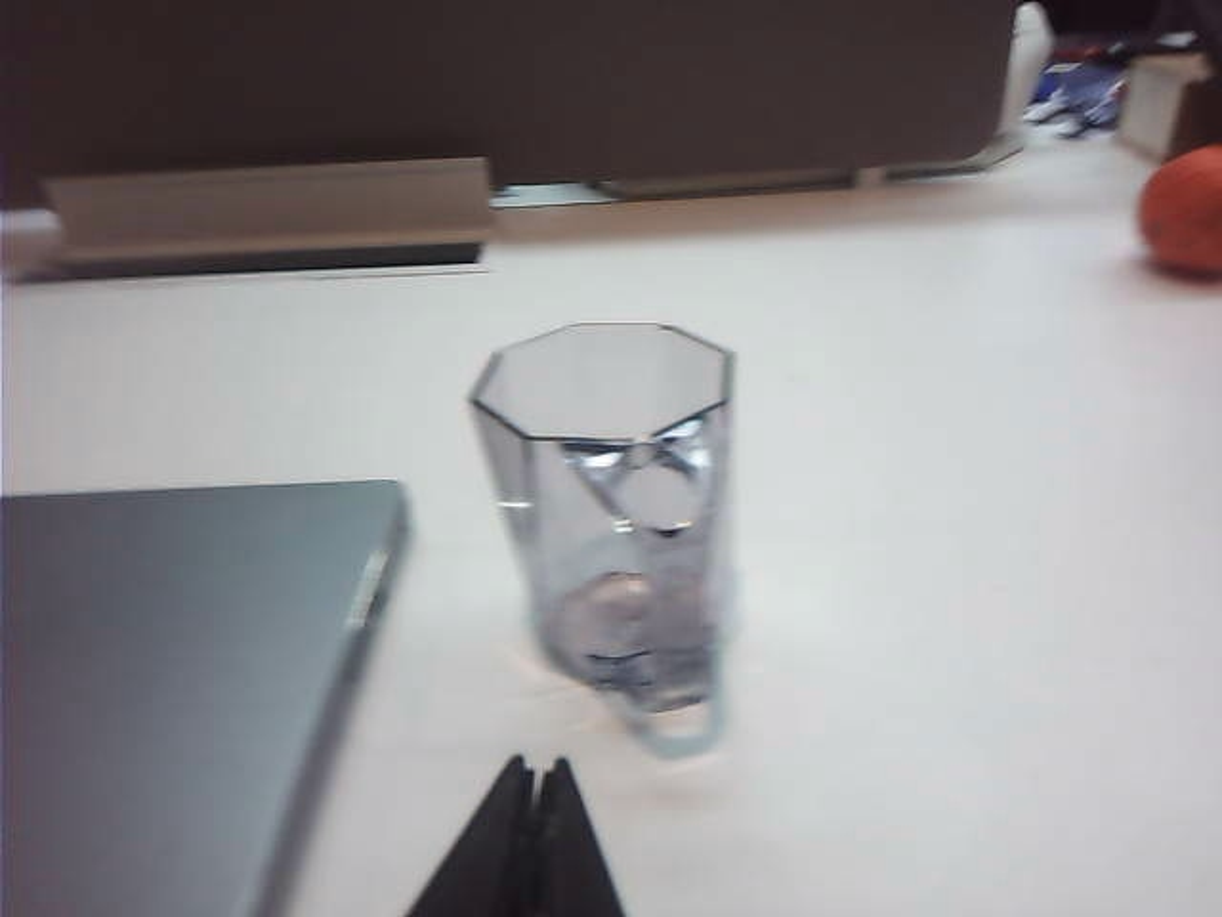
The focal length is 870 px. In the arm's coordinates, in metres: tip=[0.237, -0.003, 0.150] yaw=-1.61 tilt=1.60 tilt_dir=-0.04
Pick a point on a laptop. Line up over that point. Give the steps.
Laptop: pixel (188, 629)
Going straight down, the gripper lands: below the image
Error right in the image ≈ -0.152 m
Error up in the image ≈ 0.165 m
Image right, in the arm's axes = (cos(yaw), sin(yaw)) = (cos(-1.61), sin(-1.61)) = (-0.039, -0.999)
Image up, in the arm's axes = (-sin(yaw), cos(yaw)) = (0.999, -0.039)
Move = error right × image right + error up × image up = -0.152 × (-0.039, -0.999) + 0.165 × (0.999, -0.039) = (0.171, 0.145) m
Target = tip + move = (0.237, -0.003) + (0.171, 0.145) = (0.408, 0.142) m
Distance to move = √(0.171² + 0.145²) = 0.224 m
Lined up to begin with (within 0.02 m)? 0.224 ≥ 0.02, so no
